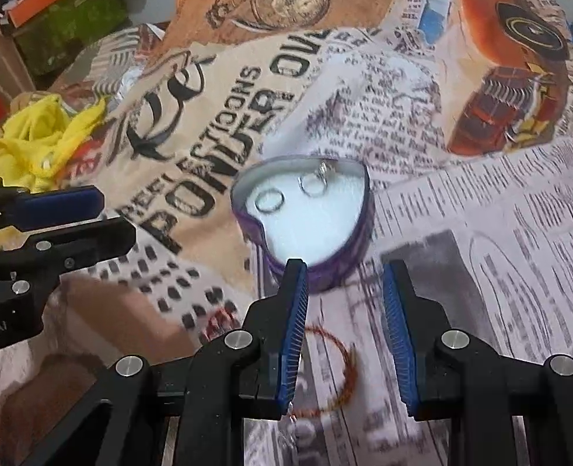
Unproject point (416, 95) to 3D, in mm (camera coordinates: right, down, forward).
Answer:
(118, -125, 297)

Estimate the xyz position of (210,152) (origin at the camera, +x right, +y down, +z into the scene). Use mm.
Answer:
(-67, -68, 304)

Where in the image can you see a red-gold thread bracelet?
(341, 358)

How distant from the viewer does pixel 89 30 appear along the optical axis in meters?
1.255

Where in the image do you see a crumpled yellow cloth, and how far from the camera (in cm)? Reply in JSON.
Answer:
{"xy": [37, 142], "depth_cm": 54.0}

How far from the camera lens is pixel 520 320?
18.5 centimetres

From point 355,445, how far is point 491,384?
5.23 inches

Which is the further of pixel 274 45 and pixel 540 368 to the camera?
pixel 274 45

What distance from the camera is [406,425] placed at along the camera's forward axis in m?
0.166

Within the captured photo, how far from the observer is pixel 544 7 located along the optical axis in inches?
17.13

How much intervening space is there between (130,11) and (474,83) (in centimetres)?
181.2

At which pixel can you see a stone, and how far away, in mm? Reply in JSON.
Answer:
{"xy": [314, 183], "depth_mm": 264}

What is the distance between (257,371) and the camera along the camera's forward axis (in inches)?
2.98

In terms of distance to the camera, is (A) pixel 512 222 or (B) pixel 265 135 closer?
(A) pixel 512 222

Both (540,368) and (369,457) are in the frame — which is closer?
(540,368)

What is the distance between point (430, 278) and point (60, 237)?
0.688 ft

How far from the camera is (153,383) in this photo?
0.242 ft

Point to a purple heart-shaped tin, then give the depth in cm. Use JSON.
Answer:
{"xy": [361, 232], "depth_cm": 23.7}

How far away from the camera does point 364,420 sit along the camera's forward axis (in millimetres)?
175

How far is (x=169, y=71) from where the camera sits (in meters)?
0.480

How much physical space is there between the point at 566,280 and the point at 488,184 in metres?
0.099
